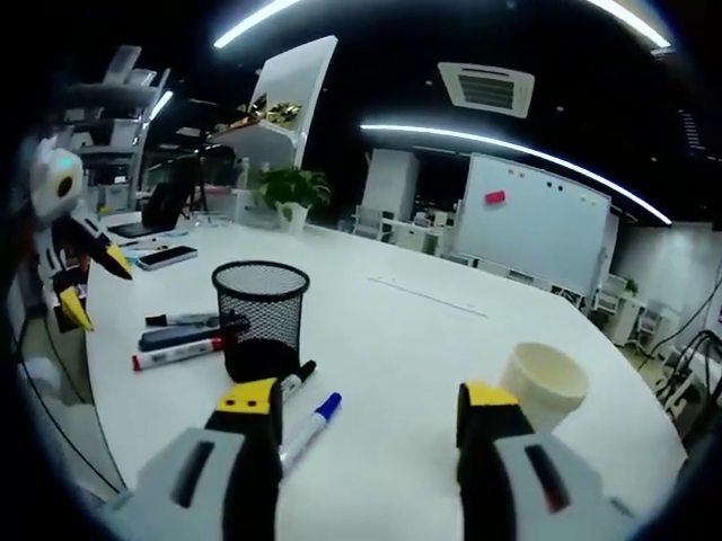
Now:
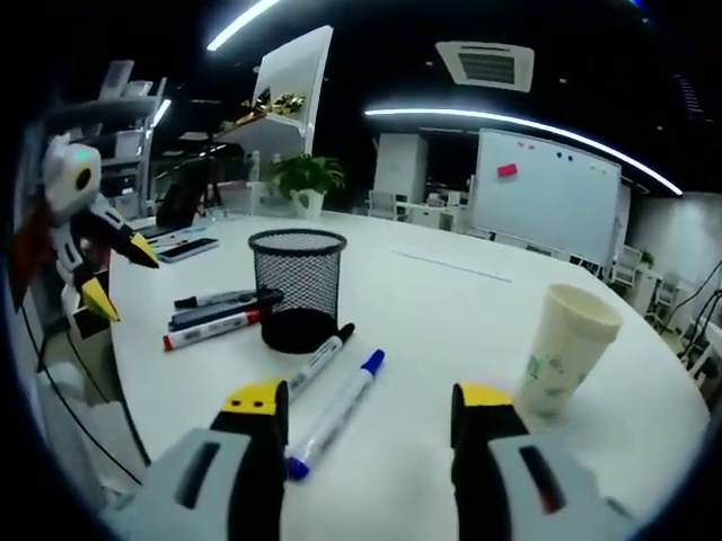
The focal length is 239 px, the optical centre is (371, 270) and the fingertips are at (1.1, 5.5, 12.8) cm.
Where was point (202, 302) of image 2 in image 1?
[172, 321]
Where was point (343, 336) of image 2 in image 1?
[303, 374]
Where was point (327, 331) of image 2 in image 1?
[288, 367]
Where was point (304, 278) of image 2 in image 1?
[265, 315]
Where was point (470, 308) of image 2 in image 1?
[439, 347]
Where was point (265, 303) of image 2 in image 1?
[229, 331]
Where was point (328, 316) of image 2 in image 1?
[291, 348]
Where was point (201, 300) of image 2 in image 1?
[171, 319]
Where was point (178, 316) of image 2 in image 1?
[148, 334]
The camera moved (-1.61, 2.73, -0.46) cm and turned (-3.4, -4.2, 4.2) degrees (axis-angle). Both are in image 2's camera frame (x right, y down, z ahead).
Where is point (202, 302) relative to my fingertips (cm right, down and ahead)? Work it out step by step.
Match in image 1: (172, 321)
Lens distortion: too large to triangulate
Estimated depth ≈ 23.8 cm
Right of the camera ≈ -20.9 cm
Down from the camera ≈ 3.9 cm
From the fingertips = (right, down, depth) - fingertips = (-20.9, 3.9, 23.8) - (1.1, 5.5, 12.8) = (-22.0, -1.6, 11.0) cm
If I closed now, would that point be between the fingertips? no
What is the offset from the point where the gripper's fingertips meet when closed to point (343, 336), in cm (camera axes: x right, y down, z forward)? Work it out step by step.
Match in image 1: (303, 374)
Lens distortion: too large to triangulate
Estimated depth ≈ 21.7 cm
Right of the camera ≈ -2.6 cm
Down from the camera ≈ 6.2 cm
From the fingertips = (right, down, depth) - fingertips = (-2.6, 6.2, 21.7) - (1.1, 5.5, 12.8) = (-3.7, 0.7, 8.9) cm
If I closed now, would that point be between the fingertips? no
